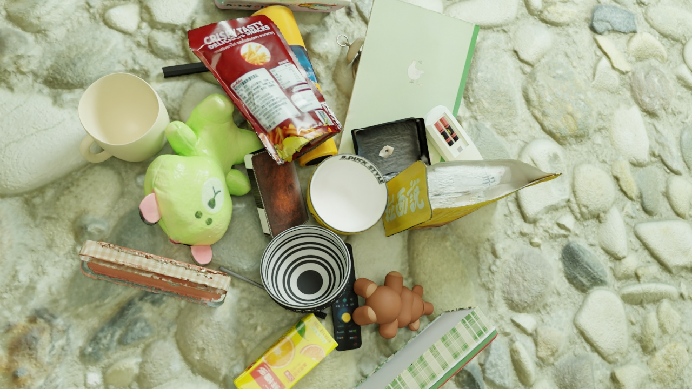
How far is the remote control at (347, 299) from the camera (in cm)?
71.9
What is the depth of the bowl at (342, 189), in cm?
72.7
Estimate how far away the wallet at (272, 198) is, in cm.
69.2
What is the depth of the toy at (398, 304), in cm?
71.9
